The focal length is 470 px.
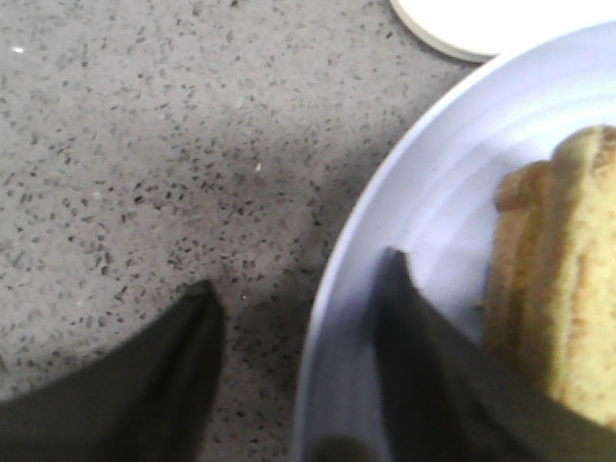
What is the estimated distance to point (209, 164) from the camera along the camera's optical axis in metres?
0.14

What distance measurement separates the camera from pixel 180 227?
0.452 feet

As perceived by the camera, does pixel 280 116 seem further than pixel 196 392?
Yes

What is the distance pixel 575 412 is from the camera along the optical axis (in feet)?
0.23

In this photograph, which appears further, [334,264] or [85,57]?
[85,57]

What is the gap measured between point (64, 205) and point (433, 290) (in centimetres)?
10.9

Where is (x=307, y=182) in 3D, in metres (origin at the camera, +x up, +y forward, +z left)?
(0.008, 0.144, 0.000)

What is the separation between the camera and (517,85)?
0.420 ft

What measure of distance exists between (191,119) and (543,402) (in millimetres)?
116

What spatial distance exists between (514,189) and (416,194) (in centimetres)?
2.7

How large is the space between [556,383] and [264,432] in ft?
0.24

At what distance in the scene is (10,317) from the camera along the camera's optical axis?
0.13 meters

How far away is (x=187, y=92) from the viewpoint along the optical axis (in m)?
0.15

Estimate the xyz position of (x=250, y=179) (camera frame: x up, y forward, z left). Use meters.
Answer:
(0.009, 0.142, 0.018)

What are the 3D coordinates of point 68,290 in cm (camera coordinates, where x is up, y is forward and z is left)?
(-2.2, 13.2, 6.7)

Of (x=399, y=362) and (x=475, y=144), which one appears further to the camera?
(x=475, y=144)

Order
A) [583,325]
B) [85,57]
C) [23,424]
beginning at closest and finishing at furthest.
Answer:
[23,424], [583,325], [85,57]

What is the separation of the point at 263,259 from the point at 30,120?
0.08 metres

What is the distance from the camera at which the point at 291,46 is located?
152 mm

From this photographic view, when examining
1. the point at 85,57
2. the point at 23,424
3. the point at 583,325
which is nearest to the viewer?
the point at 23,424

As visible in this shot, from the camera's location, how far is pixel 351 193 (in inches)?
5.68

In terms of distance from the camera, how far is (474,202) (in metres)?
0.14

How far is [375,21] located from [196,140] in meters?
0.07
